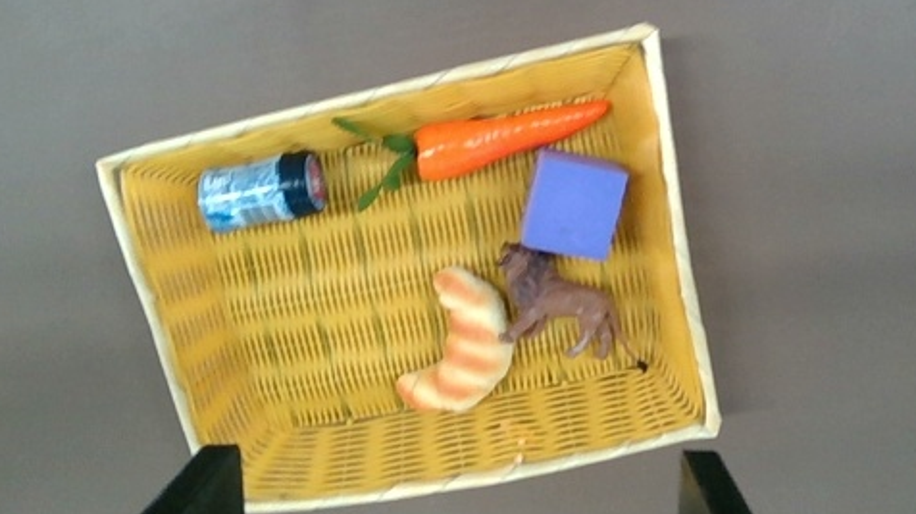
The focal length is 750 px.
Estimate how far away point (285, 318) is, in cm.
58.8
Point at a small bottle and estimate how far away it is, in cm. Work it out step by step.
Pixel: (279, 187)
Edge pixels: (199, 205), (323, 179)
Apparent size = sqrt((323 - 199)**2 + (205 - 179)**2) = 127 px
Physical size ~ 8.7 cm
Depth = focal length * physical size / apparent size = 750 * 8.7 / 127 = 51.4 cm
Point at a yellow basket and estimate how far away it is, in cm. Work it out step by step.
Pixel: (289, 326)
Edge pixels: (158, 348), (683, 229)
Apparent size = sqrt((683 - 158)**2 + (348 - 229)**2) = 538 px
Physical size ~ 38.4 cm
Depth = focal length * physical size / apparent size = 750 * 38.4 / 538 = 53.5 cm
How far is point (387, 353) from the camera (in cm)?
59.0
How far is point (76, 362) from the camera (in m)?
0.606
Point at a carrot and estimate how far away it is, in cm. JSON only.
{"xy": [447, 149], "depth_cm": 52.1}
